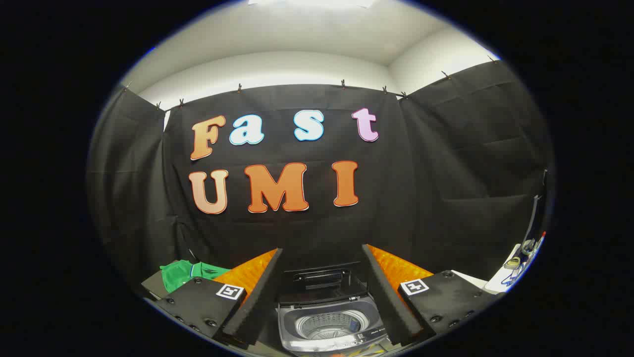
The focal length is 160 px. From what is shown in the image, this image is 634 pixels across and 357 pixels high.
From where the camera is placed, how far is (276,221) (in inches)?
37.13

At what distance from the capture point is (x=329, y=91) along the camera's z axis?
1.053 metres

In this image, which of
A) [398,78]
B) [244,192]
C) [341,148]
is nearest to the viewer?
[244,192]

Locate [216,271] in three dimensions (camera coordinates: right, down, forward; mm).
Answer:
(-417, 405, 421)

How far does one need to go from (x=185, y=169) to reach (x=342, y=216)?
1.145 meters

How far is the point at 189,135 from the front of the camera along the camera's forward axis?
0.778 m

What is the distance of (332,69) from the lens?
122.5 centimetres

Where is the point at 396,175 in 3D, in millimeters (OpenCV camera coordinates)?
(571, -60, 1123)

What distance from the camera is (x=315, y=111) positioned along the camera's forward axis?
1010 mm

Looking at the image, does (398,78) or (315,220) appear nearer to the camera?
(315,220)

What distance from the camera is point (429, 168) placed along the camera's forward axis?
1066 mm

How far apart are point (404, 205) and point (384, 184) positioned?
0.268 m

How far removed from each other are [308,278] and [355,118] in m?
1.161

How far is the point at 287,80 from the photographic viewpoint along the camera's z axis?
3.478 ft

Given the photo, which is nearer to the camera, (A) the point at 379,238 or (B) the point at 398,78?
(A) the point at 379,238

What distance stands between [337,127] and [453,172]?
960 millimetres

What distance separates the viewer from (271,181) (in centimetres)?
93.6

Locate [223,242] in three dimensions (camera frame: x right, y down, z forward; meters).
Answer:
(-0.680, 0.480, 0.869)

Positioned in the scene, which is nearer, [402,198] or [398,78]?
[402,198]

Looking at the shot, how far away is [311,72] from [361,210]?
146.0cm

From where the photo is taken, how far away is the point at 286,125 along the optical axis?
3.159ft

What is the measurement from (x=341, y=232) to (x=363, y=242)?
20.1cm

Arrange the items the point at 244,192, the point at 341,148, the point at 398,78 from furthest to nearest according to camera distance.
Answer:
the point at 398,78
the point at 341,148
the point at 244,192
